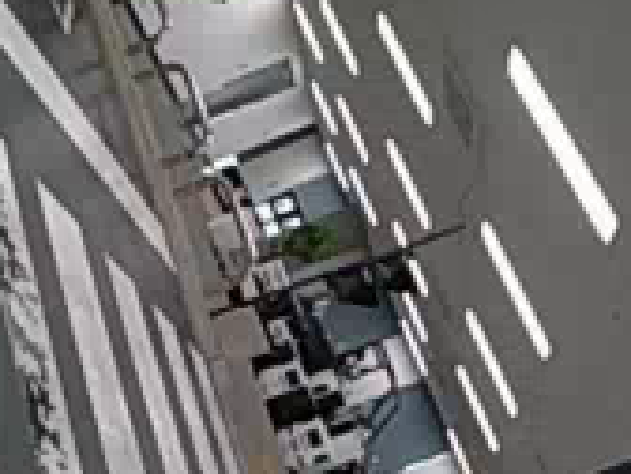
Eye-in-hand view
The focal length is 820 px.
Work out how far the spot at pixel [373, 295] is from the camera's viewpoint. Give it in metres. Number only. 7.40
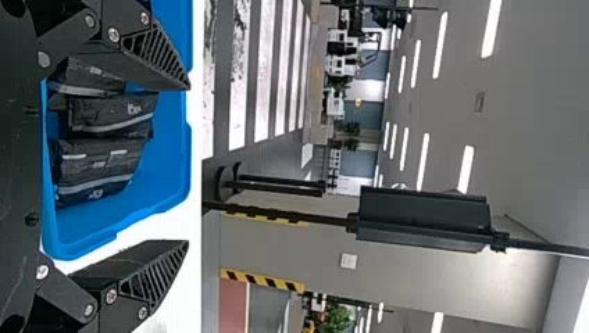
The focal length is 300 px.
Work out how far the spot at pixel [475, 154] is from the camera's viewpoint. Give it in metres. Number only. 3.91
